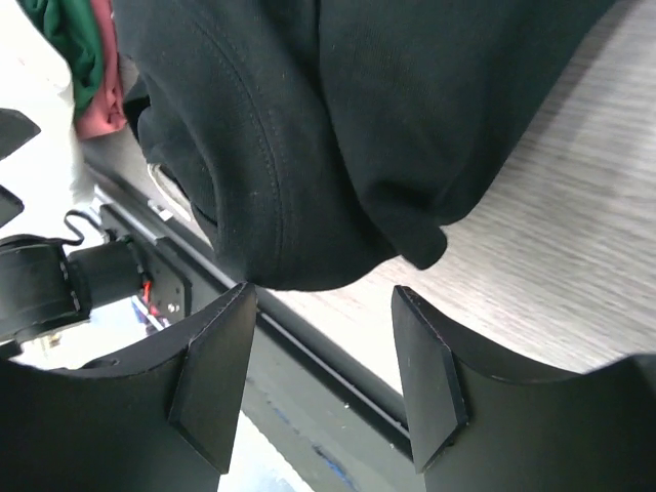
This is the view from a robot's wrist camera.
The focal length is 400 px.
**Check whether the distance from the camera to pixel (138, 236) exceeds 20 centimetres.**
yep

